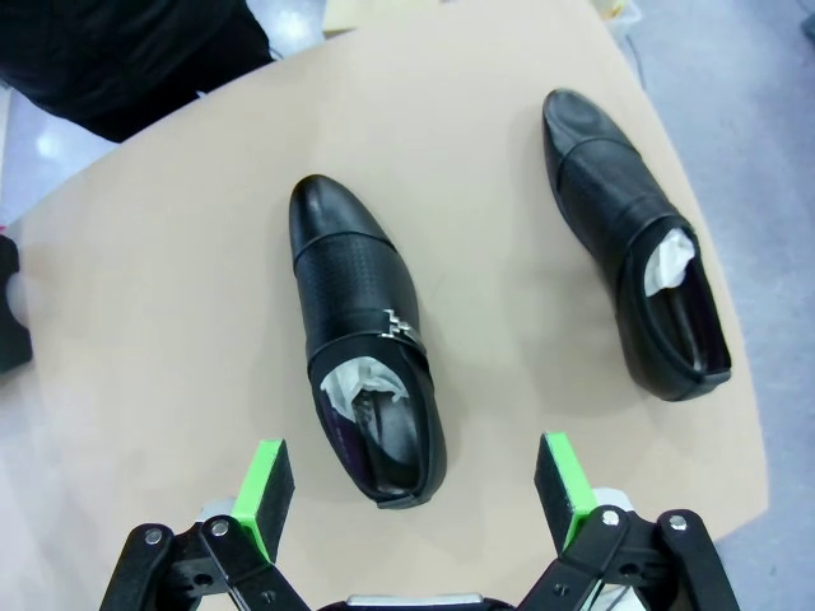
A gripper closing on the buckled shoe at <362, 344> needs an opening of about 79 mm.
